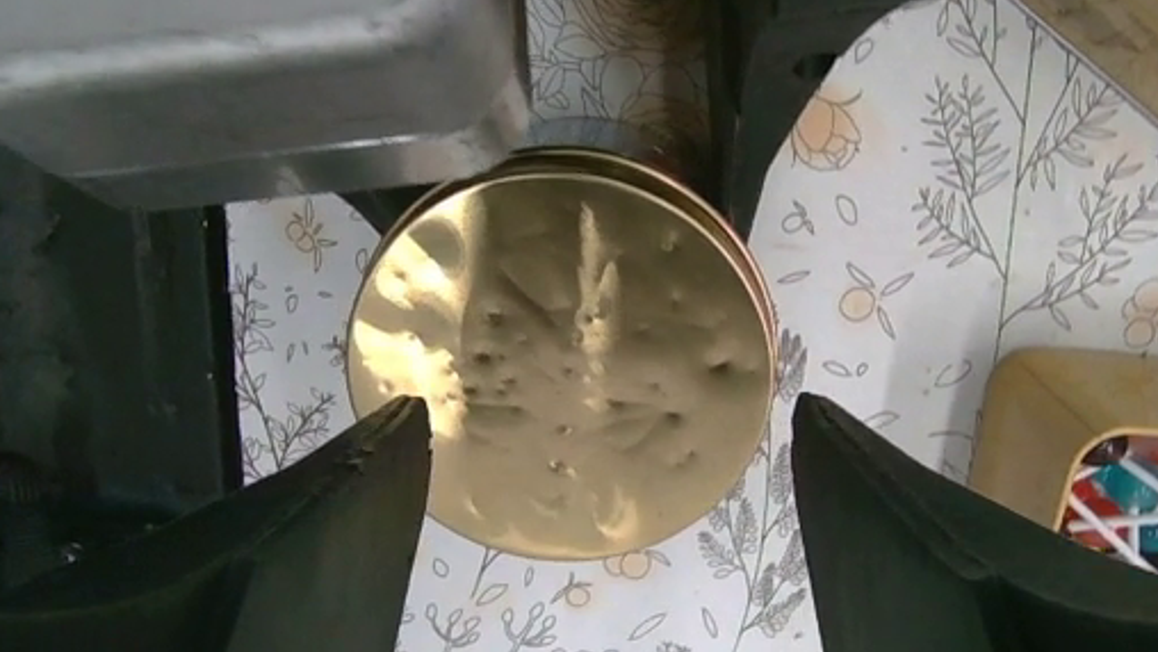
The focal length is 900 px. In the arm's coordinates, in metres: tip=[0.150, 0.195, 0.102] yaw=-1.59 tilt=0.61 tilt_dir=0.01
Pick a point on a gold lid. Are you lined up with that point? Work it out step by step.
Gold lid: at (580, 324)
Where the gripper would land if it went straight down: (614, 371)
Error right in the picture: about -0.006 m
Error up in the picture: about 0.010 m
Picture right, in the arm's axes = (cos(yaw), sin(yaw)) = (cos(-1.59), sin(-1.59)) = (-0.019, -1.000)
Picture up, in the arm's axes = (-sin(yaw), cos(yaw)) = (1.000, -0.019)
Move = error right * picture right + error up * picture up = -0.006 * (-0.019, -1.000) + 0.010 * (1.000, -0.019) = (0.010, 0.006) m
New position = tip + move = (0.150, 0.195) + (0.010, 0.006) = (0.160, 0.201) m
Distance to move = sqrt(0.010^2 + 0.006^2) = 0.012 m
Lined up (within 0.02 m)? 0.012 < 0.02, so yes
